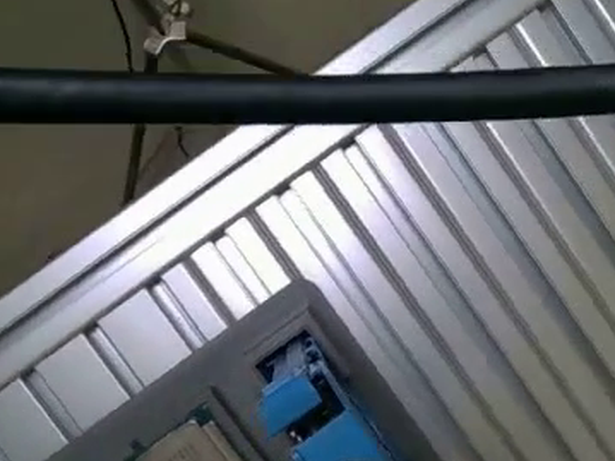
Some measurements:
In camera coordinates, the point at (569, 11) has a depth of 13.8 inches.
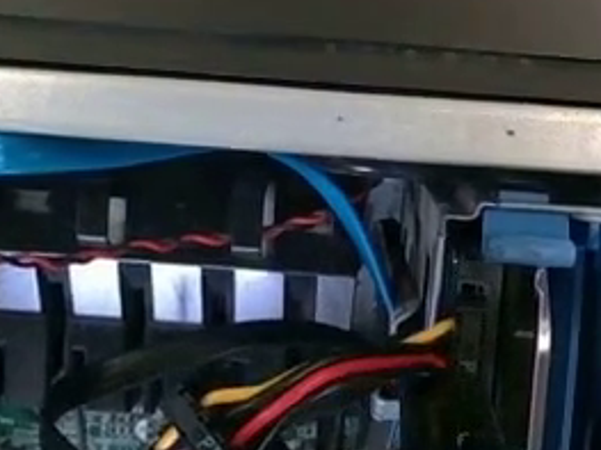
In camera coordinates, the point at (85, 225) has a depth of 8.6 inches.
